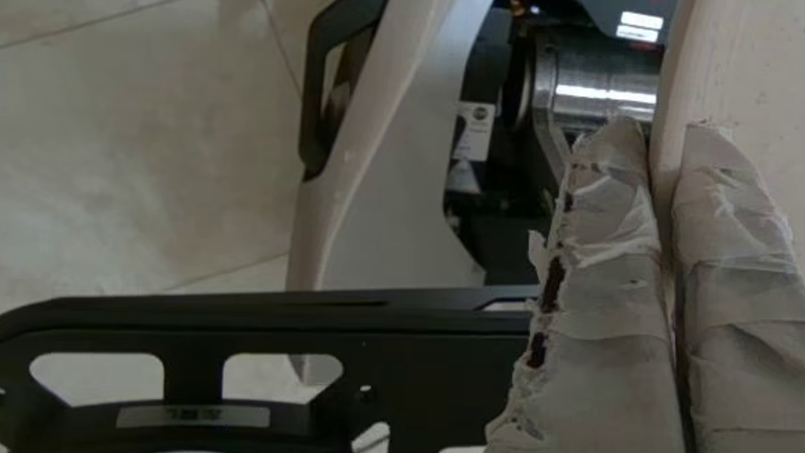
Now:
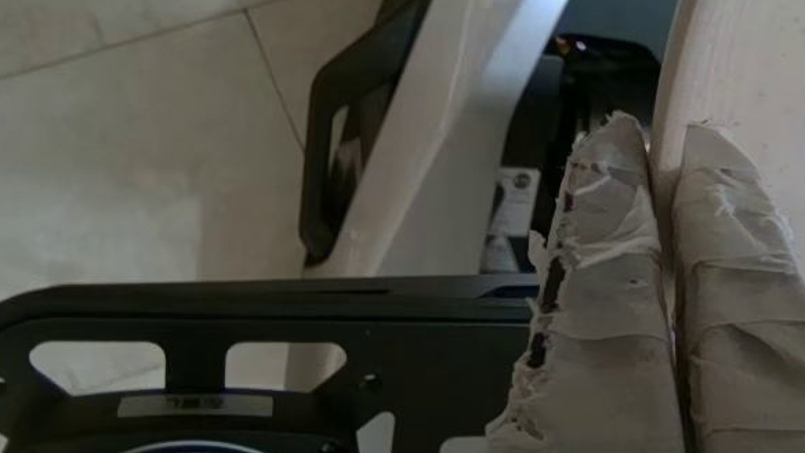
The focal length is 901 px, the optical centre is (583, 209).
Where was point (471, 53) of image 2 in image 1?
[434, 6]
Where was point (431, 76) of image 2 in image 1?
[404, 23]
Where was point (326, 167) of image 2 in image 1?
[319, 105]
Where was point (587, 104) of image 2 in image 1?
[534, 51]
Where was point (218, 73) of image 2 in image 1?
[231, 32]
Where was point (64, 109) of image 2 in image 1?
[103, 61]
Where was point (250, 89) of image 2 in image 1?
[258, 45]
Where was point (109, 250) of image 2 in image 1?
[138, 183]
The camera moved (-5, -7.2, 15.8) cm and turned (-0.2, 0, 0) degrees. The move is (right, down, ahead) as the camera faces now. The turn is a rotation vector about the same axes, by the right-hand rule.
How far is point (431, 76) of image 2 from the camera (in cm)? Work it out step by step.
Match in image 1: (404, 23)
Lens distortion: small
With the camera's turn undone = (404, 23) rotated by (0.2, 0, 0) degrees = (404, 20)
Shift in y = 20 - 76 = -56 px
Pixels from centre = 20 - 209 = -189 px
Depth = (focal length * move down - pixels from centre * move ahead) / shift = (901 * (-7.2) - (-189) * 15.8) / (-56) = (-6487.2 - (-2986.2)) / (-56) = -3501 / (-56) = 62.5 cm
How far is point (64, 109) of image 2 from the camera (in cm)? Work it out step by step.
Match in image 1: (103, 61)
Lens distortion: small
With the camera's turn undone = (103, 61) rotated by (0.2, 0, 0) degrees = (103, 58)
Shift in y = 58 - 109 = -51 px
Pixels from centre = 58 - 209 = -151 px
Depth = (focal length * move down - pixels from centre * move ahead) / shift = (901 * (-7.2) - (-151) * 15.8) / (-51) = (-6487.2 - (-2385.8)) / (-51) = -4101.4 / (-51) = 80.4 cm
